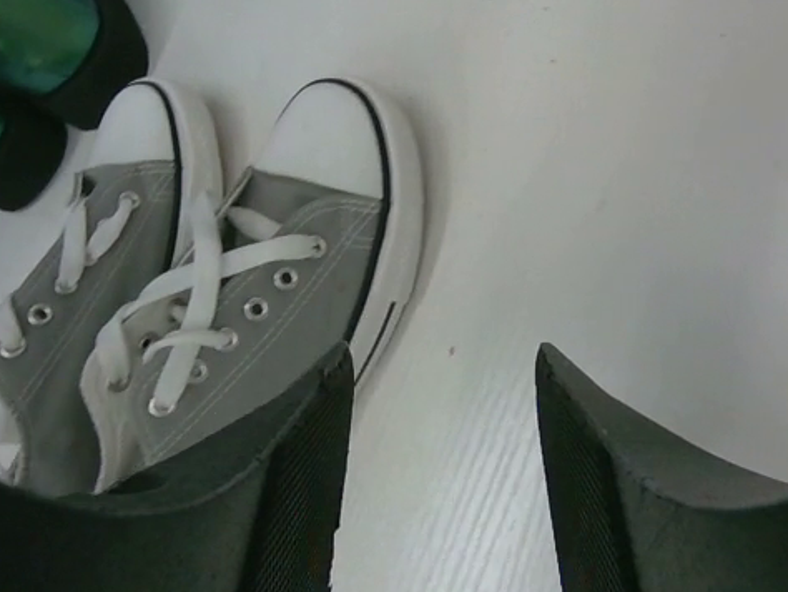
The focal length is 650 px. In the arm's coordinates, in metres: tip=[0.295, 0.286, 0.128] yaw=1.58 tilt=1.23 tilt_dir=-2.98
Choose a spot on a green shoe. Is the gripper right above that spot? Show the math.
Green shoe: pixel (19, 4)
Where the gripper would land: (563, 412)
Offset right in the picture ~ -0.263 m
Offset up in the picture ~ 0.218 m
Picture right, in the arm's axes = (cos(yaw), sin(yaw)) = (cos(1.58), sin(1.58)) = (-0.009, 1.000)
Picture up, in the arm's axes = (-sin(yaw), cos(yaw)) = (-1.000, -0.009)
Move = offset right * picture right + offset up * picture up = -0.263 * (-0.009, 1.000) + 0.218 * (-1.000, -0.009) = (-0.216, -0.265) m
Target = tip + move = (0.295, 0.286) + (-0.216, -0.265) = (0.079, 0.021) m
Length of the move = sqrt((-0.216)**2 + (-0.265)**2) = 0.342 m
Lined up (within 0.02 m)? 0.342 >= 0.02, so no
